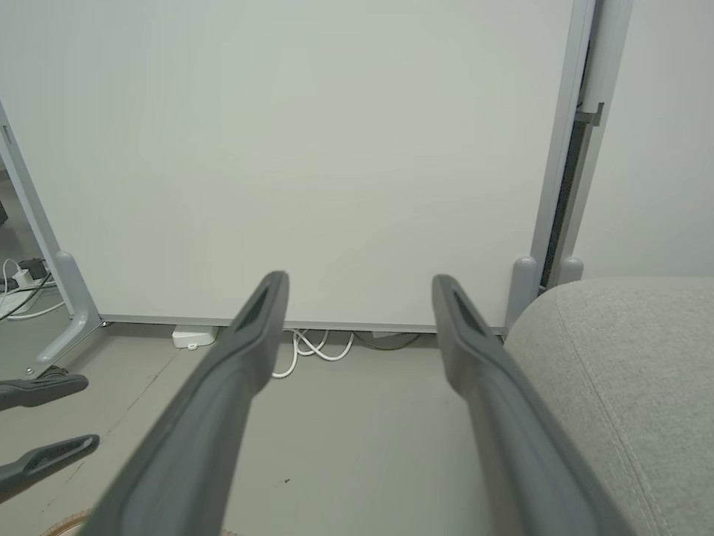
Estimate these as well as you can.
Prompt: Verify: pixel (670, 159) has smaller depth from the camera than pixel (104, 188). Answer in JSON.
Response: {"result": true}

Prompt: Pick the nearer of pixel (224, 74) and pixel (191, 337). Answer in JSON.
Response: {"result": "pixel (224, 74)"}

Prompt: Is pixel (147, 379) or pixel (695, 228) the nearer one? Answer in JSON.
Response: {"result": "pixel (695, 228)"}

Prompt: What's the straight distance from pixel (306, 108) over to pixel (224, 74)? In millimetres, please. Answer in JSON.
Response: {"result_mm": 140}

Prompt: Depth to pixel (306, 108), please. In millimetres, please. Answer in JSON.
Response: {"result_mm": 588}

